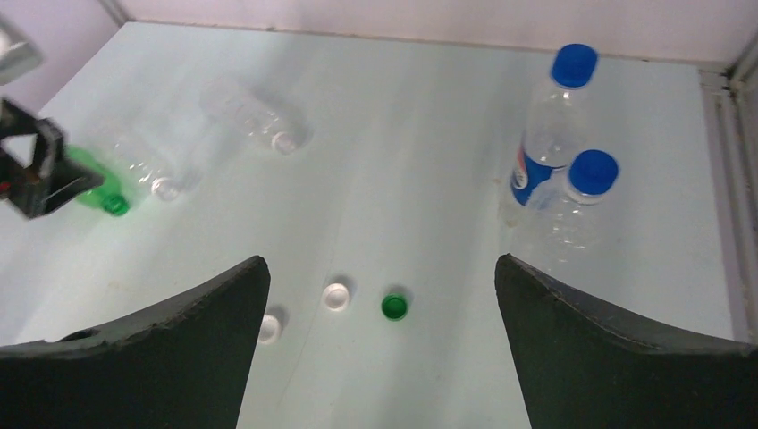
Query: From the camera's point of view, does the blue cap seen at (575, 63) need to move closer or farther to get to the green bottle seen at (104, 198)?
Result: farther
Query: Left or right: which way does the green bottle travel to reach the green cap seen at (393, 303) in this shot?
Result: right
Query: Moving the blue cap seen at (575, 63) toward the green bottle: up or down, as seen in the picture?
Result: down
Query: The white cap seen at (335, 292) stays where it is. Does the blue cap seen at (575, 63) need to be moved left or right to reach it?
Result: left
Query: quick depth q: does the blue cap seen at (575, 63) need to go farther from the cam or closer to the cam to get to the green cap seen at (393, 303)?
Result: farther
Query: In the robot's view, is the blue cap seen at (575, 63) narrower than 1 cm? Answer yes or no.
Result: no
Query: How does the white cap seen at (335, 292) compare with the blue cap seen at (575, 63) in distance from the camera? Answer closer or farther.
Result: farther
